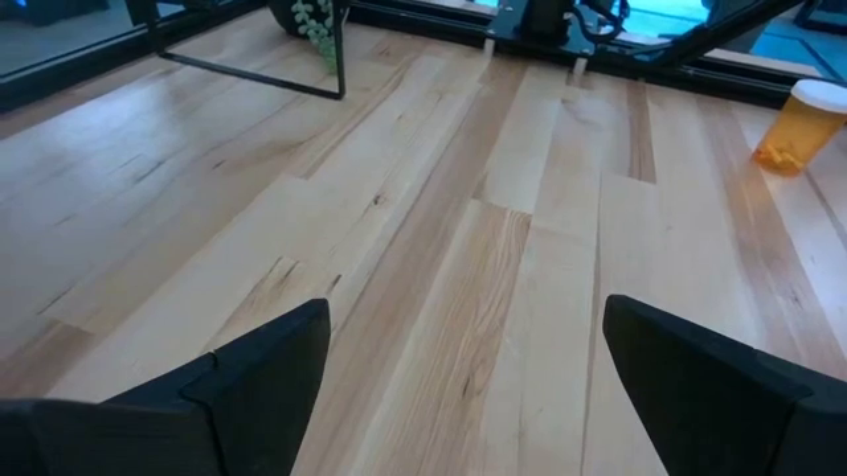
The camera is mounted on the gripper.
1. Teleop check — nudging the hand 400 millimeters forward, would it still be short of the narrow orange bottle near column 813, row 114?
no
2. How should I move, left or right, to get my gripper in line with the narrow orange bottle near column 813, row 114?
right
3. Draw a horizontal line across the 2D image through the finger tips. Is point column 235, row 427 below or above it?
below
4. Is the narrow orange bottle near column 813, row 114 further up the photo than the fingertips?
yes
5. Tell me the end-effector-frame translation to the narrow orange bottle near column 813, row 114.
291 millimeters to the right, 36 millimeters up and 251 millimeters forward
